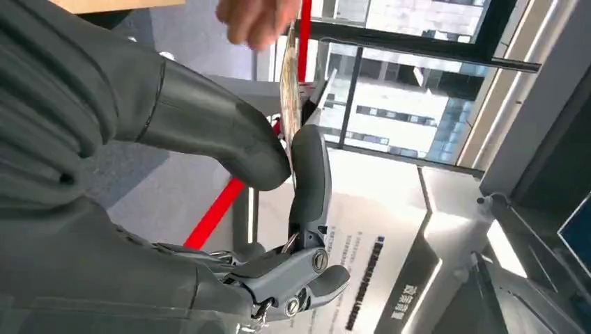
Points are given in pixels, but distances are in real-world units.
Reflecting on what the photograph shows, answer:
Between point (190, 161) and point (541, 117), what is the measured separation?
9.882ft

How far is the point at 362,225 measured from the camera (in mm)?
3174

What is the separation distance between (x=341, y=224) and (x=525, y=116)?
1.970 metres

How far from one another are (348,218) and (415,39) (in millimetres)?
1911

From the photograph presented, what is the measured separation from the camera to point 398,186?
328.7 cm

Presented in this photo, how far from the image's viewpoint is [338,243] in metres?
3.306

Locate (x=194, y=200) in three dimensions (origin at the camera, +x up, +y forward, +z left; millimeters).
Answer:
(-257, 2453, 830)

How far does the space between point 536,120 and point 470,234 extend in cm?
120.3

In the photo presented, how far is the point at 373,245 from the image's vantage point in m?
3.245

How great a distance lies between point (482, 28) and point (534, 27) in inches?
48.24

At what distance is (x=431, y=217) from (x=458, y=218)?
0.245 meters

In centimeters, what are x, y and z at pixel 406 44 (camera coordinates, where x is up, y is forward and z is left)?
(123.7, 297.5, -109.7)

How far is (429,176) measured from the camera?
345.6 centimetres

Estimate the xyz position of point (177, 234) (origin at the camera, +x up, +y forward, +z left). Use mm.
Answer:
(-510, 2330, 920)

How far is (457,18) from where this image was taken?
9.592 feet

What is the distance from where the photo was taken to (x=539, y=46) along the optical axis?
3374 mm

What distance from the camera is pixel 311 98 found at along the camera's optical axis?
45.80 inches

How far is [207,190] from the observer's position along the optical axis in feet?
8.621
